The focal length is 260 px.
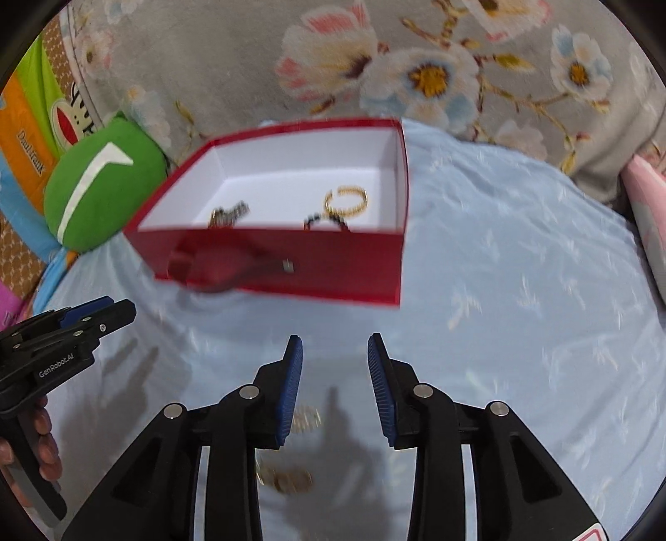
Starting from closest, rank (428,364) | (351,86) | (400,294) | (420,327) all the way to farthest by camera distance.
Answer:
(428,364), (420,327), (400,294), (351,86)

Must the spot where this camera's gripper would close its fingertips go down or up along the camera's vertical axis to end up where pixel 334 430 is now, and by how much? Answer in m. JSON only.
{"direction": "down", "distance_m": 0.076}

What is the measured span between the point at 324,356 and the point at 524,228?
325 millimetres

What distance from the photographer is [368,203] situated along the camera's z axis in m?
0.333

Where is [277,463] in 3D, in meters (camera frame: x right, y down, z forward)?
(-0.042, 0.136, 0.152)

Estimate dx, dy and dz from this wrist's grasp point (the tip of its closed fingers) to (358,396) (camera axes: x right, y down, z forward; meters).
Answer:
(0.018, 0.054, 0.057)

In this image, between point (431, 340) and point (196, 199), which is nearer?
point (431, 340)

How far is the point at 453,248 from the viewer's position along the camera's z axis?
0.280 metres

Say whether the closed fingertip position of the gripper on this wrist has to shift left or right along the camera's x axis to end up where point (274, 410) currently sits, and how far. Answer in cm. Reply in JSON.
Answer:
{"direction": "left", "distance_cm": 2.0}

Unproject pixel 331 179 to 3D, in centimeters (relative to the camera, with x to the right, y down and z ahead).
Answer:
(-0.4, -15.5, 37.9)

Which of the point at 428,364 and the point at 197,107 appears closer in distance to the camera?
the point at 428,364

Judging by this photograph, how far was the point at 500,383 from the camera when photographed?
6.83 inches

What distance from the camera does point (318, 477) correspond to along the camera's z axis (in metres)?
0.145

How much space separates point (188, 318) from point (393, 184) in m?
0.323

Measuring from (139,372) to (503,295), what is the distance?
399mm

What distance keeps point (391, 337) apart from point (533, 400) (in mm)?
147

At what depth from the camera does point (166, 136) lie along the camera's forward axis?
0.430m

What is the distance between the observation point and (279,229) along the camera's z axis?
7.43 inches

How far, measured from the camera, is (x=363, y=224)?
12.12 inches

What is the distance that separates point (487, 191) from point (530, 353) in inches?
9.85

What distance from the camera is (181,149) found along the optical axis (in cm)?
46.7

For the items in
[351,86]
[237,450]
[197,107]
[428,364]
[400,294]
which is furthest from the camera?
[197,107]

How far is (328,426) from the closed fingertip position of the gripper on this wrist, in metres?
0.085

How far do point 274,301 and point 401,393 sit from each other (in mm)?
200

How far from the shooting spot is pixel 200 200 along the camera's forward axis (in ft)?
1.250

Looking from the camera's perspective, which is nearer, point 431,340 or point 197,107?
point 431,340

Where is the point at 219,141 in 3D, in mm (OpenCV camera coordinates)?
(-203, -244, 375)
